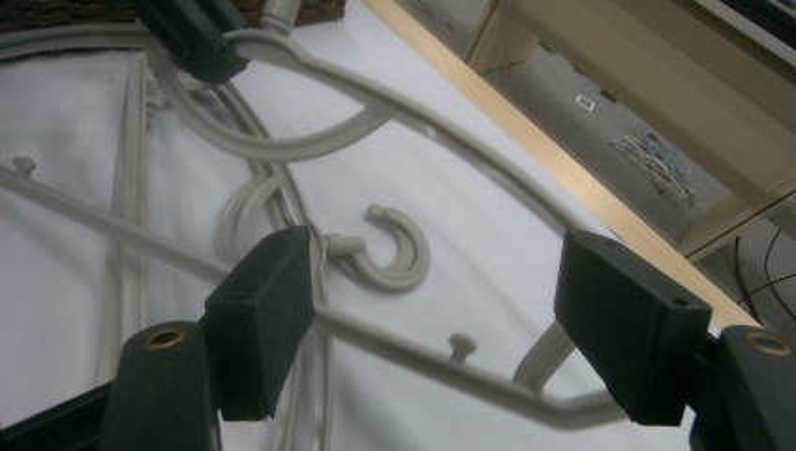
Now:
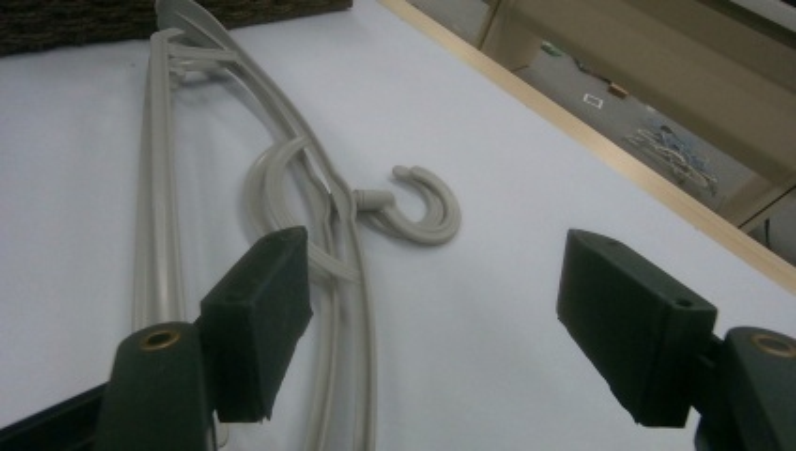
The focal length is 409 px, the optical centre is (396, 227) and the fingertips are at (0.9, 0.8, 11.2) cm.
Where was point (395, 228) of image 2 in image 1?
[363, 275]
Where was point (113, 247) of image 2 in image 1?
[80, 290]
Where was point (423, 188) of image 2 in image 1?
[396, 231]
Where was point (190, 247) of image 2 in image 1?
[159, 291]
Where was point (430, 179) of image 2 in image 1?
[404, 222]
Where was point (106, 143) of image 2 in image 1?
[77, 172]
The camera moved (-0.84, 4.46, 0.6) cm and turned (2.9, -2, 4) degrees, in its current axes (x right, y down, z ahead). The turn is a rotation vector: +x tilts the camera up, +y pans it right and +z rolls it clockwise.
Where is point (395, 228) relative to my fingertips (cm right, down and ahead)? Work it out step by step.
In image 1: (363, 275)
Lens distortion: small
With the camera's turn undone = (363, 275) rotated by (-2.9, 2, -4) degrees = (381, 298)
Disparity in y = 298 - 228 = 70 px
Pixels from centre = 298 - 227 = 71 px
Depth = (focal length * move down - pixels from centre * move ahead) / disparity = (409 * 4.46 - 71 * 0.6) / 70 = (1824.14 - 42.6) / 70 = 1781.54 / 70 = 25.5 cm
Right of the camera = (x - centre x) * depth / focal length = (395 - 396) * 25.5 / 409 = -0.1 cm
Down from the camera = (y - centre y) * depth / focal length = (228 - 227) * 25.5 / 409 = 0.1 cm
Offset = (right, down, depth) - fingertips = (-0.1, 0.1, 25.5) - (0.9, 0.8, 11.2) = (-1.0, -0.7, 14.3) cm
Between the fingers? no
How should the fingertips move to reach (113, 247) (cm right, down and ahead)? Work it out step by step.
In image 1: (80, 290)
Lens distortion: small
With the camera's turn undone = (80, 290) rotated by (-2.9, 2, -4) degrees = (105, 331)
Disparity in y = 331 - 247 = 84 px
Pixels from centre = 331 - 227 = 104 px
Depth = (focal length * move down - pixels from centre * move ahead) / disparity = (409 * 4.46 - 104 * 0.6) / 84 = (1824.14 - 62.4) / 84 = 1761.74 / 84 = 21.0 cm
Right of the camera: about -14.7 cm
Down from the camera: about 1.0 cm
Offset = (right, down, depth) - fingertips = (-14.7, 1.0, 21.0) - (0.9, 0.8, 11.2) = (-15.6, 0.2, 9.8) cm
Between the fingers? no
